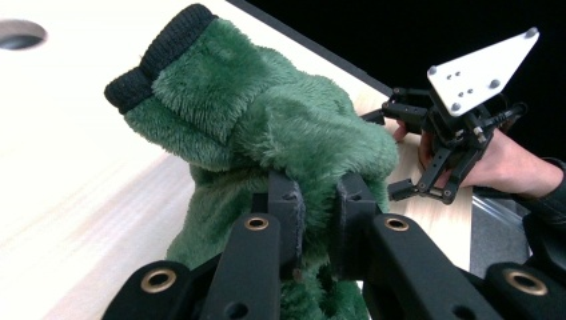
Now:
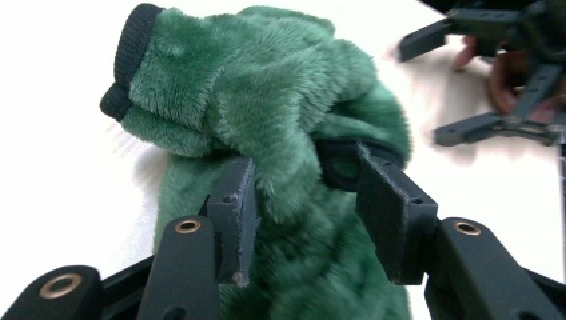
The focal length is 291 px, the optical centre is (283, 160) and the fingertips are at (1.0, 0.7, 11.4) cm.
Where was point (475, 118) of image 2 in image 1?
[400, 182]
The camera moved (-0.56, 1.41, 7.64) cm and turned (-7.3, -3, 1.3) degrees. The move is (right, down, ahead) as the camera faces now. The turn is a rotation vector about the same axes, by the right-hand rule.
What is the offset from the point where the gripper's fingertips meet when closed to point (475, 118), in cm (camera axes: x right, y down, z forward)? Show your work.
Same point in image 1: (400, 182)
Lens distortion: small
Corrected for the turn = (400, 182) rotated by (7.3, 3, -1.3) degrees = (418, 142)
Shift in x = 418 − 475 = -57 px
Pixels from centre = 418 − 283 = 135 px
Depth = (focal length × move right − pixels from centre × move ahead) ÷ shift = (291 × (-0.56) − 135 × 7.64) ÷ (-57) = (-162.96 − 1031.4) ÷ (-57) = -1194.36 ÷ (-57) = 21.0 cm
Right of the camera ≈ 14.1 cm
Down from the camera ≈ -3.1 cm
From the fingertips = (right, down, depth) − fingertips = (14.1, -3.1, 21.0) − (1.0, 0.7, 11.4) = (13.1, -3.8, 9.6) cm
Is that point where the fingertips would close? no
